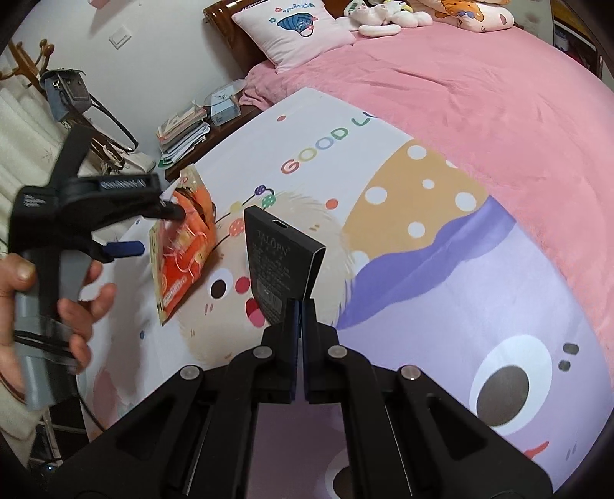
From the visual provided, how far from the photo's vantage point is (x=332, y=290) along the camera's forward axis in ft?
0.52

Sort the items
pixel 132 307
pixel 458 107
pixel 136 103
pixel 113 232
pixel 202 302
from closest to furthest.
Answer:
pixel 202 302, pixel 132 307, pixel 458 107, pixel 113 232, pixel 136 103

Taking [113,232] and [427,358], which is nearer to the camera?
[427,358]

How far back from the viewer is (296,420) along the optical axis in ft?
0.40

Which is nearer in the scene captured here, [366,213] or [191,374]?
[191,374]

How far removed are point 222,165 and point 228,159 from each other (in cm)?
1.1

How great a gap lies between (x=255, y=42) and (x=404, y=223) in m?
1.05

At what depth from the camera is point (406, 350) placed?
0.12 m

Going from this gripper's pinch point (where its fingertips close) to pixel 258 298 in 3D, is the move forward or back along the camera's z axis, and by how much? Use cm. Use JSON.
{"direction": "forward", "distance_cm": 3.2}

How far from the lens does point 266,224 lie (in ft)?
0.39

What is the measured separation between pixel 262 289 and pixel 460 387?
0.14 meters

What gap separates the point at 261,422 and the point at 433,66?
0.84 metres

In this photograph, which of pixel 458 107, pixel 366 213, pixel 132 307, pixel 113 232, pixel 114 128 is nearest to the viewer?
pixel 366 213

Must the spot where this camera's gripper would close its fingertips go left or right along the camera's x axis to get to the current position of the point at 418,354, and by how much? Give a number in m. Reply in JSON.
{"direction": "right", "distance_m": 0.068}

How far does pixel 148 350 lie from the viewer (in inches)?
7.95

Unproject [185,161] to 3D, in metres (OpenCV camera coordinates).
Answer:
(-0.461, -0.314, 0.819)

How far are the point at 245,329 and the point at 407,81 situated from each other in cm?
64.0

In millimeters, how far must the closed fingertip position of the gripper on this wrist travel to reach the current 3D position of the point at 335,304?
32

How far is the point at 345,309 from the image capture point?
0.15m

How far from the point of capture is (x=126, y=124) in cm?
84.2

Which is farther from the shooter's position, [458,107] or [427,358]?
[458,107]

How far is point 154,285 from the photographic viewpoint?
24.3cm

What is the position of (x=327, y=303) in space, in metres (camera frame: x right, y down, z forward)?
(0.017, 0.042, 0.155)

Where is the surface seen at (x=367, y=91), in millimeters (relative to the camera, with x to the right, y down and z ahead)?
(159, -365, 480)

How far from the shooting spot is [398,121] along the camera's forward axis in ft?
1.30

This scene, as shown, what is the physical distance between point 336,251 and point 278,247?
2.53 inches

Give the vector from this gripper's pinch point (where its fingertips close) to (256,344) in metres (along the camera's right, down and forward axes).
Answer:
(-0.034, 0.039, 0.031)
